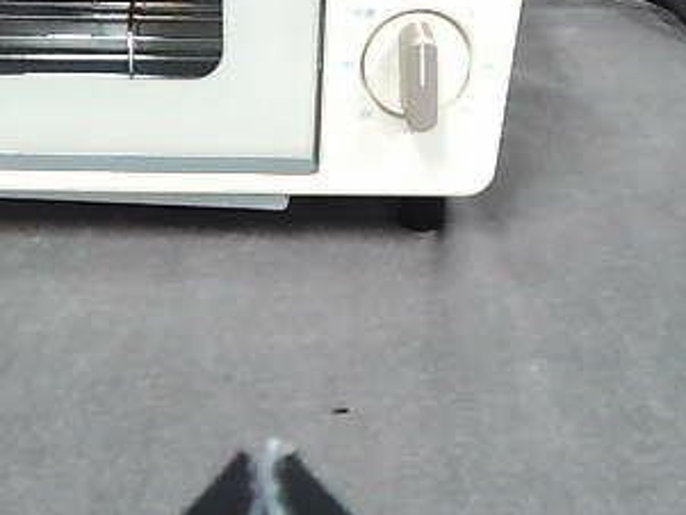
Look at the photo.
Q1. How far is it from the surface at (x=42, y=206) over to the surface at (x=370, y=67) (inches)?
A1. Just about 5.8 in.

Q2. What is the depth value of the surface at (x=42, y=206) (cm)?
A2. It's about 40.7 cm away.

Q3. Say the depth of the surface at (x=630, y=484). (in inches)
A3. Its depth is about 11.9 in.

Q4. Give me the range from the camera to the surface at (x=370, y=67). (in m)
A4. It's 0.352 m away.

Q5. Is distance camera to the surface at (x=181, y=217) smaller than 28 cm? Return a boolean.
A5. False

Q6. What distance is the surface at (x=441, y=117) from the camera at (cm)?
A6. Close to 36.4 cm.

